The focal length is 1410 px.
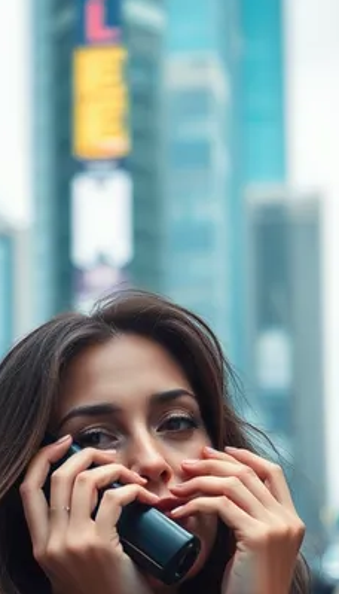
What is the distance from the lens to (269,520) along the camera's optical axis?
68.2 inches

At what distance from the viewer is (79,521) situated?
5.61 feet

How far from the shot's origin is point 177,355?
203 cm

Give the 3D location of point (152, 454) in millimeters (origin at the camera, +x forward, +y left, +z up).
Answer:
(1817, 22, -203)

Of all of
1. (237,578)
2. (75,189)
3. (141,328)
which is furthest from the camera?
(75,189)

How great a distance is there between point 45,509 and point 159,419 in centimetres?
24

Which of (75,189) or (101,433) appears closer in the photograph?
(101,433)

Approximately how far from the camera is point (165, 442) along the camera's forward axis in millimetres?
1902

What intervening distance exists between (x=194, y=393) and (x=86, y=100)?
75.0m

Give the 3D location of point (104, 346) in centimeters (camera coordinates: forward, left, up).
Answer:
(195, 9, -7)

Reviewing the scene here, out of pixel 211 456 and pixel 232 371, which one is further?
pixel 232 371

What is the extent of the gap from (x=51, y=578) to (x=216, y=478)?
9.5 inches

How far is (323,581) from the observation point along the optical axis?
34.5 meters

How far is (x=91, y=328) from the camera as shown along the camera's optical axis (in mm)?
1952

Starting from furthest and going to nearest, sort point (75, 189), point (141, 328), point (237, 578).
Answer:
point (75, 189), point (141, 328), point (237, 578)

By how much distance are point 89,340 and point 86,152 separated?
72.5 meters

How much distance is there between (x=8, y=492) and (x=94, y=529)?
0.18 m

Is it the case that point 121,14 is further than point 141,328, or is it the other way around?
point 121,14

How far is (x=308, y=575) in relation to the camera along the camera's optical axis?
201 cm

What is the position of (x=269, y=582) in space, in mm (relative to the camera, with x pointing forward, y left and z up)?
(1711, -122, -348)

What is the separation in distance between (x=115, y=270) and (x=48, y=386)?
70.7m

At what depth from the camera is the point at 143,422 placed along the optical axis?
1.87 metres

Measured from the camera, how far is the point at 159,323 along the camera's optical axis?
79.2 inches
